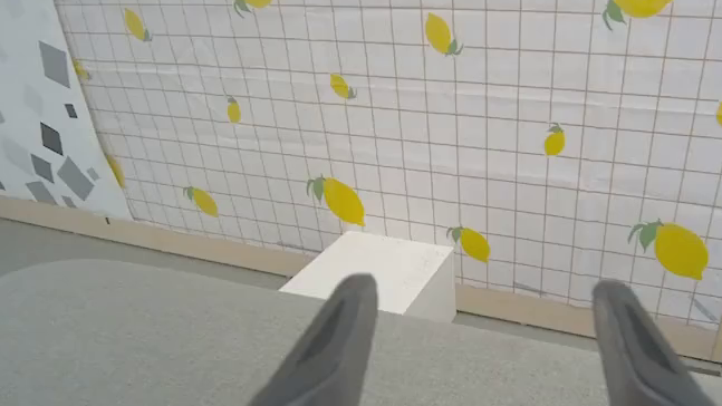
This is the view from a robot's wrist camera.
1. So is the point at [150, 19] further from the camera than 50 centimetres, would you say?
yes
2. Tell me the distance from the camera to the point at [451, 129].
87.2 centimetres
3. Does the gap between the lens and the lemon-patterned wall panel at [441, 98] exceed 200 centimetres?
no
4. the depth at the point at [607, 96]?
72.7 centimetres
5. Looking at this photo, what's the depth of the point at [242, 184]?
115.5 centimetres
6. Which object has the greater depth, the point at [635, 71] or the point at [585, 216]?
the point at [585, 216]
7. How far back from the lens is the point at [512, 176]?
84.8 centimetres
